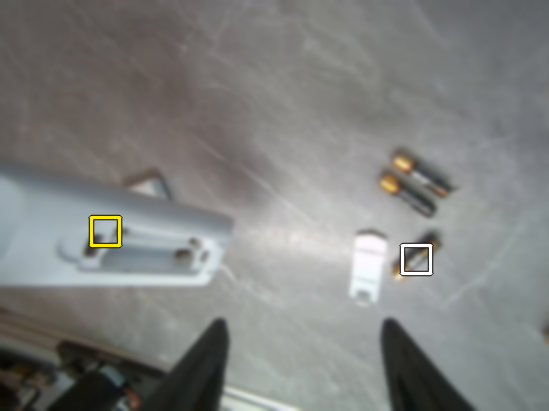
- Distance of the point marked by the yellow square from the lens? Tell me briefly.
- 10.8 cm, roughly.
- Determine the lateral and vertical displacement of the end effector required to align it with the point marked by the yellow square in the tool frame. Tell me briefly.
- 9.4 cm left and 2.6 cm up, then it's aligned.
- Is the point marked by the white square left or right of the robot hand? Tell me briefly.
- I'd say right.
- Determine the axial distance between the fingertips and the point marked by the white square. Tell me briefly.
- 7.6 cm ahead.
